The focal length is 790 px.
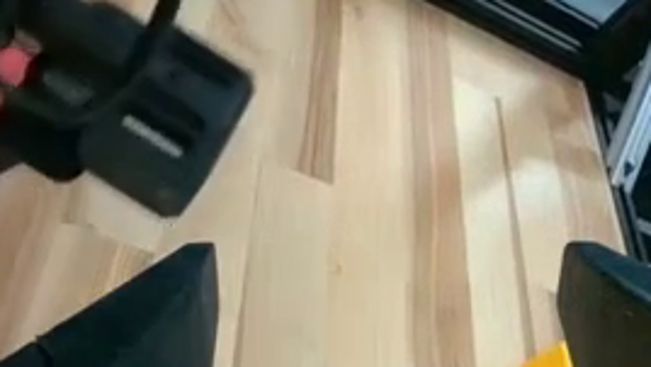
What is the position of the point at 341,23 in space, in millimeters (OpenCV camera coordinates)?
(11, -109, 527)

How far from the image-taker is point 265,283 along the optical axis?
37.8 cm

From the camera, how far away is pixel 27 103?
20.2 cm

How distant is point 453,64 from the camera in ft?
1.86

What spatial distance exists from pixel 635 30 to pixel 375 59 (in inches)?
9.16

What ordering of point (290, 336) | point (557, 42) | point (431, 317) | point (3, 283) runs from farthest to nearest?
1. point (557, 42)
2. point (431, 317)
3. point (290, 336)
4. point (3, 283)

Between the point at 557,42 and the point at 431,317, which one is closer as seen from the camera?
the point at 431,317

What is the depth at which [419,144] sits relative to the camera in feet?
1.63

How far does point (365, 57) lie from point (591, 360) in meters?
0.43

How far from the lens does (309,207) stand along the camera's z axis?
0.42 m

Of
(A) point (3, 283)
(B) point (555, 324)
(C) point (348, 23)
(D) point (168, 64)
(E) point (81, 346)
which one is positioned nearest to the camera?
(E) point (81, 346)

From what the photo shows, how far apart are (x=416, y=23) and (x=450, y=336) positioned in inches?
9.99

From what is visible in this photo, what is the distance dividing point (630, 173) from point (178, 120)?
1.559 feet

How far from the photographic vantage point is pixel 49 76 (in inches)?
8.35

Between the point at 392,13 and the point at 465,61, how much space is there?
0.07 m

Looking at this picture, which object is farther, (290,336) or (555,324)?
(555,324)

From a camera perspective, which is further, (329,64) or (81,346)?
(329,64)

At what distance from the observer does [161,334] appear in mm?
80

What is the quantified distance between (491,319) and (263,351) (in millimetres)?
147

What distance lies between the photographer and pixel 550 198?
53.5cm

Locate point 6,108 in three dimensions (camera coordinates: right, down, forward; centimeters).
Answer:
(-8.5, -2.0, 21.0)

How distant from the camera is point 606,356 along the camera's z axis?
3.71 inches

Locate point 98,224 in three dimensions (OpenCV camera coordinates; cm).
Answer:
(-10.0, 1.8, 34.9)
